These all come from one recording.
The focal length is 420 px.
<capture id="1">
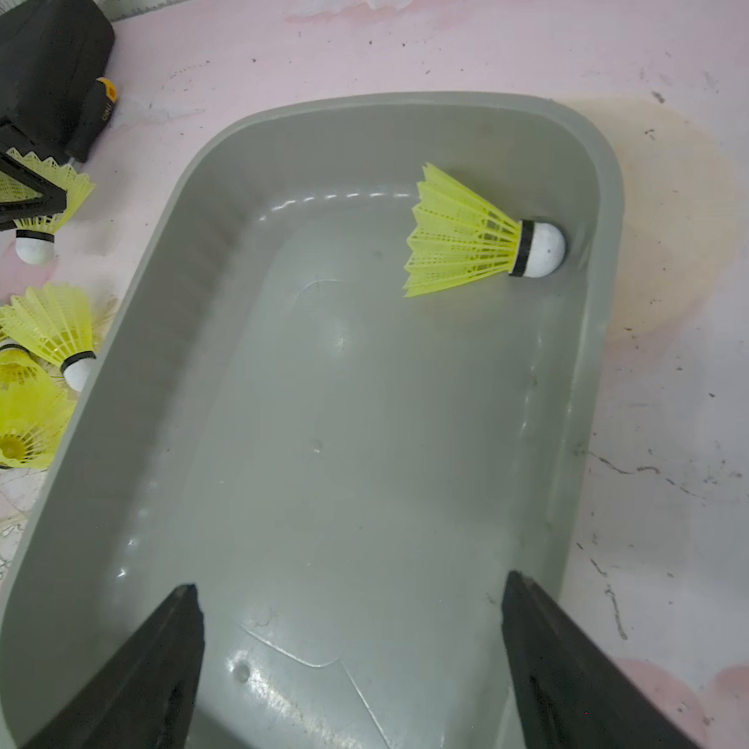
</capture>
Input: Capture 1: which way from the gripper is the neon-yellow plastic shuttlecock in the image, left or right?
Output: left
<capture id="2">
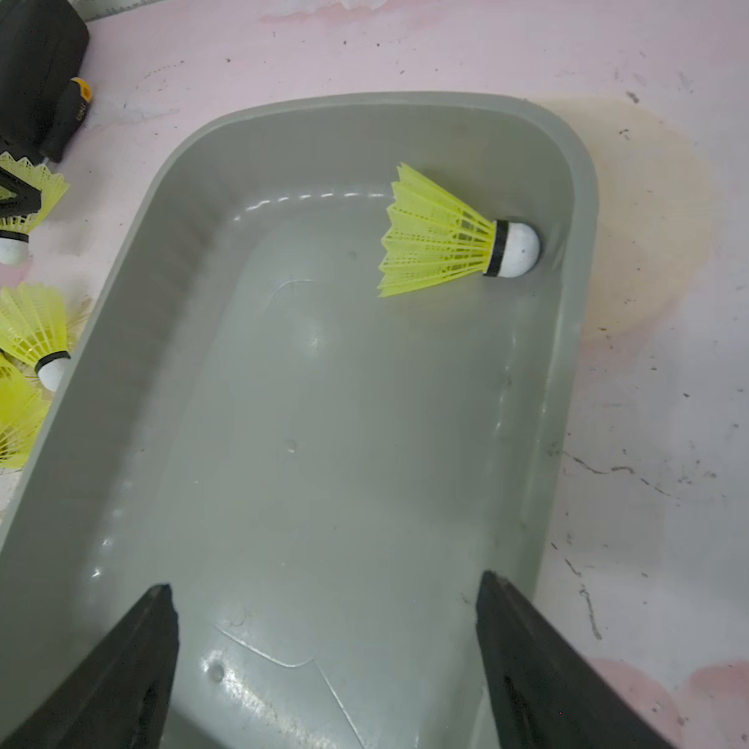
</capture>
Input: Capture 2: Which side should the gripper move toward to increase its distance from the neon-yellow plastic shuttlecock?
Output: right
